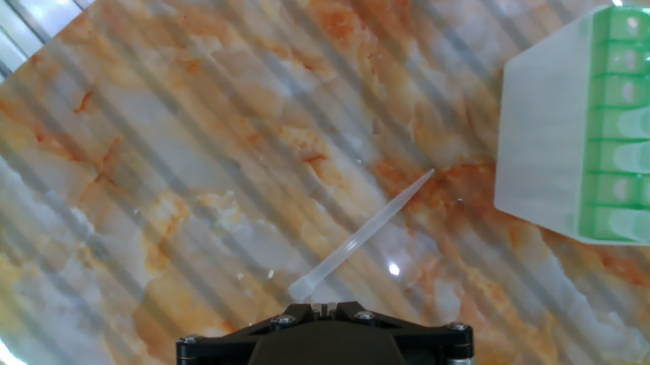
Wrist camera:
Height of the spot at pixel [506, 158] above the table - 0.8 inches
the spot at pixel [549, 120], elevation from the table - 3.4 inches
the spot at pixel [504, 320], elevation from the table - 0.0 inches
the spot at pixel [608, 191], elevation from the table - 5.4 inches
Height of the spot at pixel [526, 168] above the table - 2.3 inches
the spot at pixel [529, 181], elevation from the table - 2.5 inches
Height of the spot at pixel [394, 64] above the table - 0.0 inches
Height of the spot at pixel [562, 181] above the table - 4.3 inches
